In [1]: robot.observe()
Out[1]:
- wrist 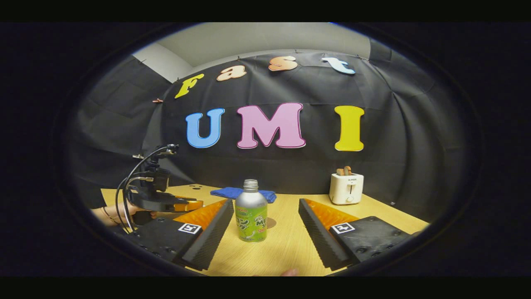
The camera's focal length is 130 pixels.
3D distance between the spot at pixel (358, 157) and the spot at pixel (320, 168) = 24.7 cm.
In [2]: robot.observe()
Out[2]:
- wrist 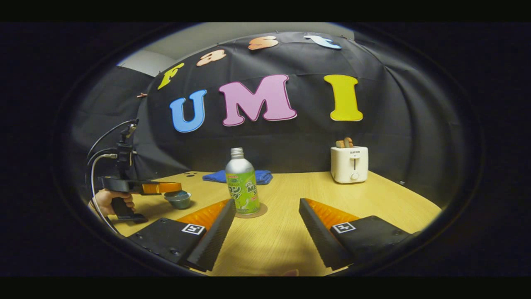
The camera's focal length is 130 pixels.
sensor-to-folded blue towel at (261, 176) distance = 49.3 cm.
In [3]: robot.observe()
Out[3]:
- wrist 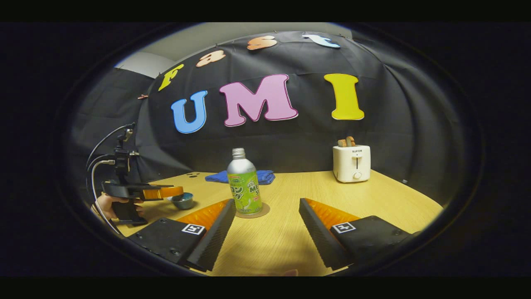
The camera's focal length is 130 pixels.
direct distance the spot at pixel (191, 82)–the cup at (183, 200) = 77.7 cm.
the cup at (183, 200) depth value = 25.6 cm.
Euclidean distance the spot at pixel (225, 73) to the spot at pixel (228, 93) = 17.5 cm.
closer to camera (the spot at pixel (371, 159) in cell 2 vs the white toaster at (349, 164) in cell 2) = The white toaster at (349, 164) in cell 2.
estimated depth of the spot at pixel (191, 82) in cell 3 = 52.8 cm.
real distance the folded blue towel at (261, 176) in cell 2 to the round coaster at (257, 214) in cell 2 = 24.4 cm.
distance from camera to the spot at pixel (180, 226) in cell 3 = 6.1 cm.
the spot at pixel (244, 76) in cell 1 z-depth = 64.0 cm.
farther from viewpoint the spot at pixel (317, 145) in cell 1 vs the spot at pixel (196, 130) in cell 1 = The spot at pixel (196, 130) in cell 1.
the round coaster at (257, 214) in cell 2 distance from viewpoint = 25.8 cm.
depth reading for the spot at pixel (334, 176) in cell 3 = 44.3 cm.
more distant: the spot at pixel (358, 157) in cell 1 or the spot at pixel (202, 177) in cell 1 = The spot at pixel (202, 177) in cell 1.
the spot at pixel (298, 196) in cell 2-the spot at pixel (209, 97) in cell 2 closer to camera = The spot at pixel (298, 196) in cell 2.
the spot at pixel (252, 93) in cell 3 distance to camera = 50.0 cm.
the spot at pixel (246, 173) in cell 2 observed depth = 24.4 cm.
